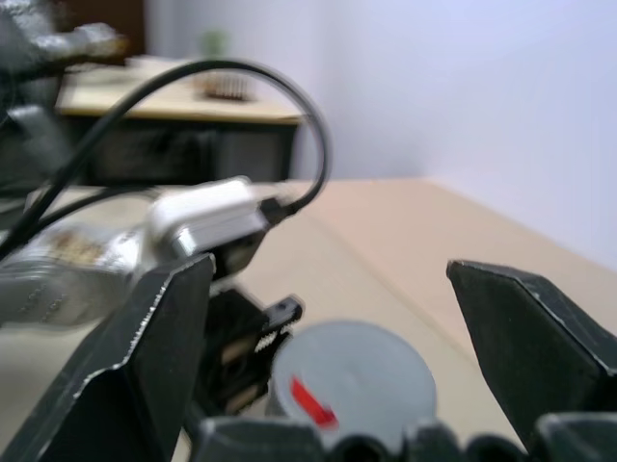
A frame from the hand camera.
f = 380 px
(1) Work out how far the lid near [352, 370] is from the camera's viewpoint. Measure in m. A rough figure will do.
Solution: The lid near [352, 370] sits 0.13 m from the camera.
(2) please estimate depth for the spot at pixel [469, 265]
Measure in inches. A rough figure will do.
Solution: The estimated depth of the spot at pixel [469, 265] from the camera is 4 in.
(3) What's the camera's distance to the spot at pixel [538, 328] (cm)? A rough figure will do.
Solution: The distance between the lens and the spot at pixel [538, 328] is 7 cm.
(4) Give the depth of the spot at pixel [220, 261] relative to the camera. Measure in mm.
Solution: The spot at pixel [220, 261] is at a depth of 169 mm.
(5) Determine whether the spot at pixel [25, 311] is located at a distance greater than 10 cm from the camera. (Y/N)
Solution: Y
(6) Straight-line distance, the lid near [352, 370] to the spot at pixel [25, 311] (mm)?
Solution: A straight line from the lid near [352, 370] to the spot at pixel [25, 311] would be 210 mm long.
